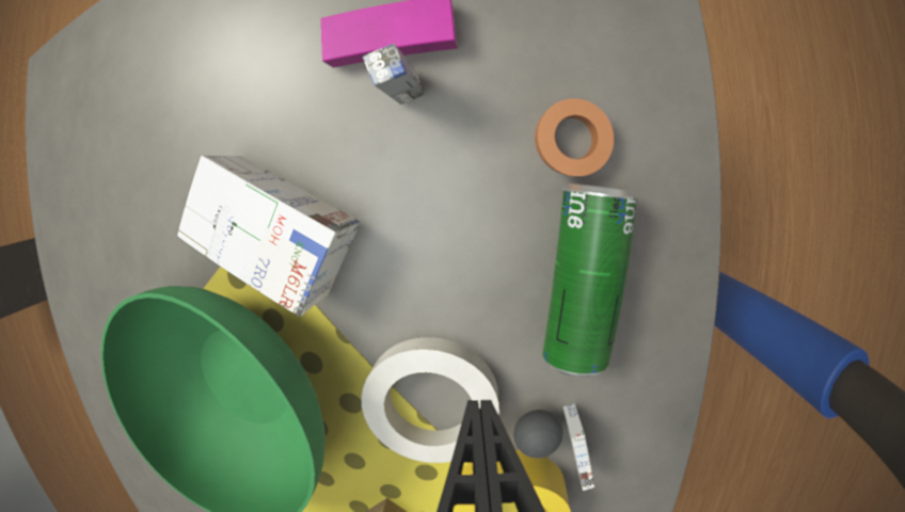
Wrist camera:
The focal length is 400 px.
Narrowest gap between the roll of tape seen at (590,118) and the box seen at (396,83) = 3 inches
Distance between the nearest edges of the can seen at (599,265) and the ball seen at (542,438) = 2 inches
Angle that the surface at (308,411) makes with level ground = 84°
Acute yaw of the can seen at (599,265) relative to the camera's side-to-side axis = 86°
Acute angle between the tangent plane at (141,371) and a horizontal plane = 63°
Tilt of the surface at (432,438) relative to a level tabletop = 90°
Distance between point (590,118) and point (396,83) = 5 inches
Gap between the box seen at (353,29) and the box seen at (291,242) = 4 inches
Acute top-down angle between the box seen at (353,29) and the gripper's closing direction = 5°
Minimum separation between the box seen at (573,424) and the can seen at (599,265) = 2 inches
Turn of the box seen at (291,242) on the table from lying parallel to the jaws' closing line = 28°
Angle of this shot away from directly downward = 13°
